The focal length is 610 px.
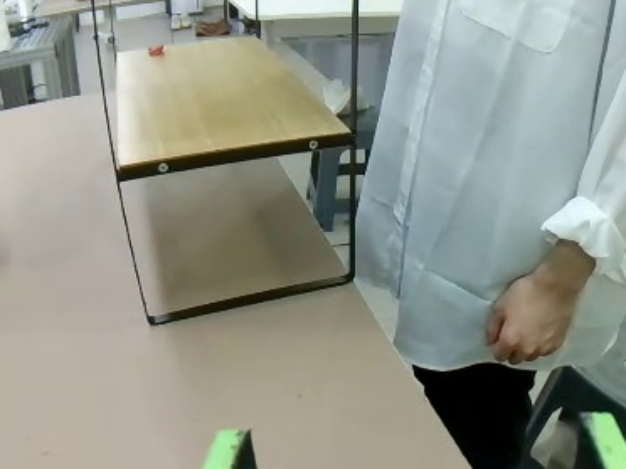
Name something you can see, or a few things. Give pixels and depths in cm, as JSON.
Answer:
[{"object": "white coat", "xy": [559, 96], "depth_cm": 54.4}]

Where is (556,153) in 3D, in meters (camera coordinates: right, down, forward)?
(0.243, -0.084, 0.574)

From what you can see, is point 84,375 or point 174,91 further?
point 174,91

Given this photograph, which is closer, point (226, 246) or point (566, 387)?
point (226, 246)

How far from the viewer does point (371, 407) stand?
1.539ft

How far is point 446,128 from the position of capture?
62.2 centimetres

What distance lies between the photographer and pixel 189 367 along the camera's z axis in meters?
0.509

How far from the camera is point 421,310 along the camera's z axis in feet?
2.382

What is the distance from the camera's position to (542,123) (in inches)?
22.29

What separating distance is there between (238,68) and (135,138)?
0.223 meters

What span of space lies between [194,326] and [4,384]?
0.617ft

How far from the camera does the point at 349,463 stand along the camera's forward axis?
1.379ft

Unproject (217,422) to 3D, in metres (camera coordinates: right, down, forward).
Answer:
(-0.077, 0.146, 0.457)

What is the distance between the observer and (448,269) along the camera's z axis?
68.5cm

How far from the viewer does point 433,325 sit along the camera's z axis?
722 millimetres

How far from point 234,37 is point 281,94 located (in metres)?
0.275

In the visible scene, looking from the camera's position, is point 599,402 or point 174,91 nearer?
point 174,91

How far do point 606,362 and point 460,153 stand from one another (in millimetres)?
741
